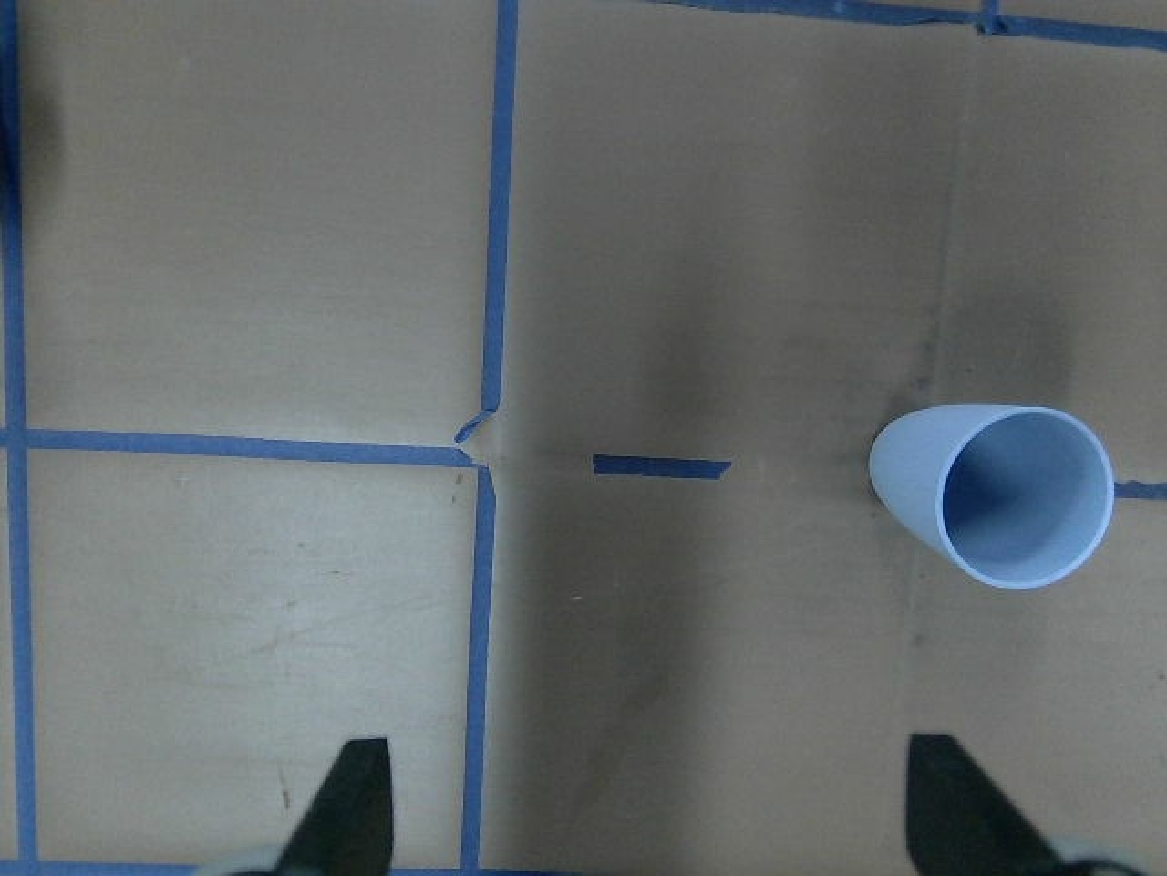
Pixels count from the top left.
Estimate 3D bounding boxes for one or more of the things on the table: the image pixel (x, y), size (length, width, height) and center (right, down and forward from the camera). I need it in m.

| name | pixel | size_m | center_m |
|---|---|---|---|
| light blue cup | [1014, 497] | [0.080, 0.078, 0.103] | [0.187, 0.021, 0.409] |

